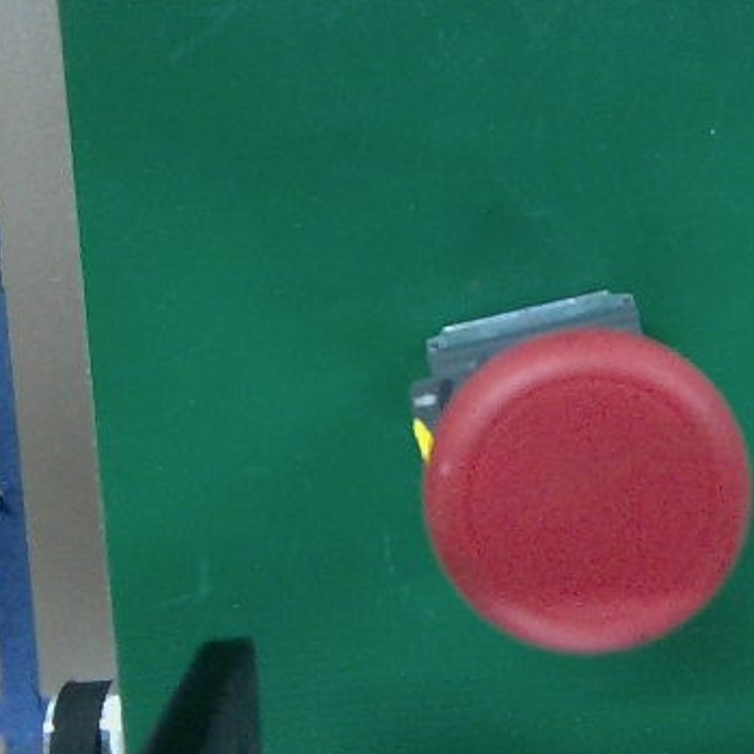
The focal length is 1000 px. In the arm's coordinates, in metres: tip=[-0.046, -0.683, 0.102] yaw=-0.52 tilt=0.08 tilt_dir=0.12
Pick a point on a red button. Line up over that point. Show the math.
Red button: at (586, 474)
Going straight down, the gripper lands at: (529, 589)
Error right in the image ~ 0.003 m
Error up in the image ~ 0.034 m
Image right, in the arm's axes = (cos(yaw), sin(yaw)) = (cos(-0.52), sin(-0.52)) = (0.868, -0.497)
Image up, in the arm's axes = (-sin(yaw), cos(yaw)) = (0.497, 0.868)
Move = error right * image right + error up * image up = 0.003 * (0.868, -0.497) + 0.034 * (0.497, 0.868) = (0.020, 0.028) m
Target = tip + move = (-0.046, -0.683) + (0.020, 0.028) = (-0.026, -0.655) m
Distance to move = sqrt(0.020**2 + 0.028**2) = 0.034 m
Lined up before moving (within 0.02 m)? 0.034 >= 0.02, so no
